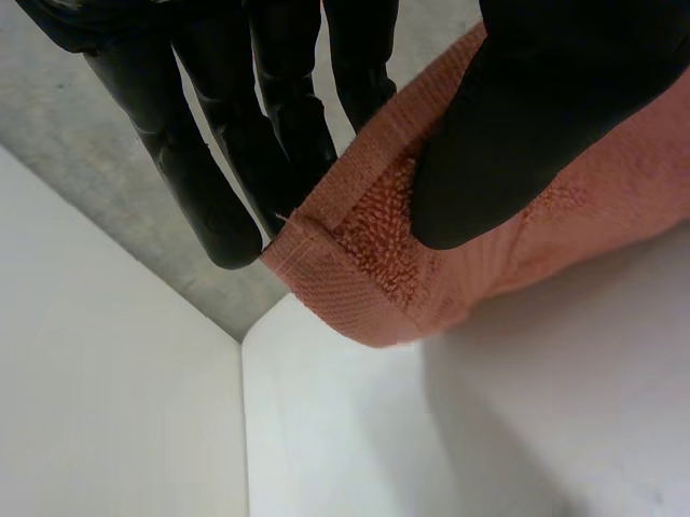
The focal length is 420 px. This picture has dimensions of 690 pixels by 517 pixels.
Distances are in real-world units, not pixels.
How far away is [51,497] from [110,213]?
0.46 metres

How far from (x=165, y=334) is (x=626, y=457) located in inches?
21.34

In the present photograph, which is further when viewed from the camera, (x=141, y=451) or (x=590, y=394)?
(x=141, y=451)

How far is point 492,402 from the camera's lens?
0.35 metres

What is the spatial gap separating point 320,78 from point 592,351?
552mm

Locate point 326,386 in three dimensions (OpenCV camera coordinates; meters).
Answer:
(-0.024, 0.150, 0.511)

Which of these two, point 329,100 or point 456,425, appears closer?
point 456,425

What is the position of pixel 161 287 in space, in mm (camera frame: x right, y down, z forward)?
(-302, 41, 690)

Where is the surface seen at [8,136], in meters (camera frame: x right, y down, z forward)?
(-0.476, -0.178, 0.591)

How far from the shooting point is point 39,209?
1.855 feet

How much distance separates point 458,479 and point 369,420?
0.12 meters

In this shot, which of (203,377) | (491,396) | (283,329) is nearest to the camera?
(491,396)

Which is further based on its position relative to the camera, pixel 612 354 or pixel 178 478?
pixel 178 478

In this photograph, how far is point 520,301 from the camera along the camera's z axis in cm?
40.3

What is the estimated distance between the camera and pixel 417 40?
68.9cm

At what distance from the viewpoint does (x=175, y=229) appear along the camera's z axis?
2.291 ft

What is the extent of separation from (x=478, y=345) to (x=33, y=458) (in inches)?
14.87

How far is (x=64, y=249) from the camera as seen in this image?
1.790 feet

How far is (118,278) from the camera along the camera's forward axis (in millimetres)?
599

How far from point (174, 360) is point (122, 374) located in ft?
0.33

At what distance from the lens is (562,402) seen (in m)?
0.31

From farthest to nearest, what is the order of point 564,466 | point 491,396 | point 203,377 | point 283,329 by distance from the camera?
point 283,329
point 203,377
point 491,396
point 564,466

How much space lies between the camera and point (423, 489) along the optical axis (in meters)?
0.34
